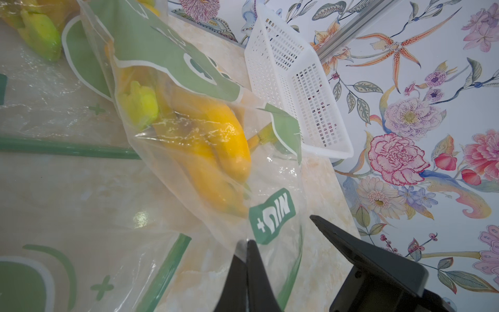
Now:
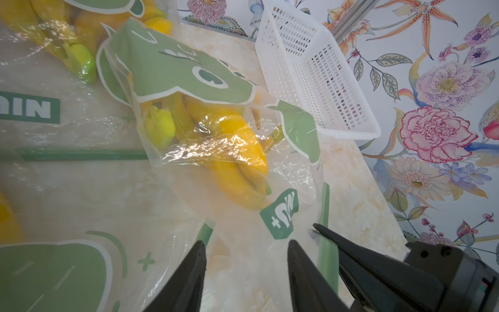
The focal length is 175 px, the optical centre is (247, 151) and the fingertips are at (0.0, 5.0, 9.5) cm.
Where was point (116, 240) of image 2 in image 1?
[63, 258]
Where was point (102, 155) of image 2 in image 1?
[57, 148]
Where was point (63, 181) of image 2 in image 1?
[0, 177]
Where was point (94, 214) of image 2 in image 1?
[38, 221]
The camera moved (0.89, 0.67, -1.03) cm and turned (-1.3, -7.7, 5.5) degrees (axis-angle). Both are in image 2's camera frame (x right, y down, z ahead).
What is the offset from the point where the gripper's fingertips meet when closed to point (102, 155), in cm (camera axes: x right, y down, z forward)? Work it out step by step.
Same point in image 1: (57, 148)
Lens distortion: small
Without the rotation = (57, 148) rotated by (1.3, 7.7, -5.5) degrees = (102, 160)
Parallax in y = 160 - 155 = 5 px, too small to triangulate
Depth by eye ≈ 21.7 cm
Right of the camera = (x - centre x) · depth / focal length = (102 - 247) · 21.7 / 175 = -18.0 cm
Down from the camera = (y - centre y) · depth / focal length = (155 - 151) · 21.7 / 175 = 0.5 cm
Offset = (right, down, depth) - fingertips = (-18.0, 0.5, 21.7) - (0.0, 5.0, 9.5) = (-18.0, -4.5, 12.2) cm
Between the fingers? no
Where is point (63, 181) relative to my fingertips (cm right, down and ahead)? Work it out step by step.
Same point in image 1: (0, 177)
Lens distortion: small
Without the rotation = (0, 177) rotated by (1.3, 7.7, -5.5) degrees = (63, 188)
Parallax in y = 188 - 181 = 7 px, too small to triangulate
Depth by eye ≈ 19.2 cm
Right of the camera ≈ -20.2 cm
Down from the camera ≈ 3.1 cm
Offset = (right, down, depth) - fingertips = (-20.2, 3.1, 19.2) - (0.0, 5.0, 9.5) = (-20.2, -1.9, 9.7) cm
Between the fingers? no
